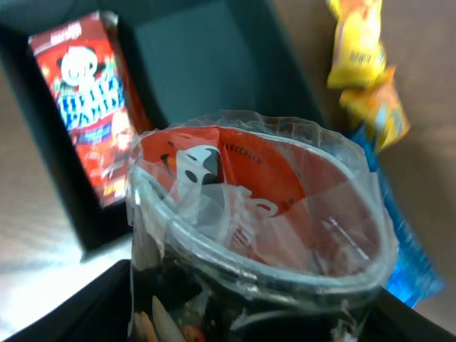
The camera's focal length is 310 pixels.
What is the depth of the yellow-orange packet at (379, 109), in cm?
29.4
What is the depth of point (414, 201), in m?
0.32
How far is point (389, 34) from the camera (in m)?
0.34
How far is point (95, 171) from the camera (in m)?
0.23
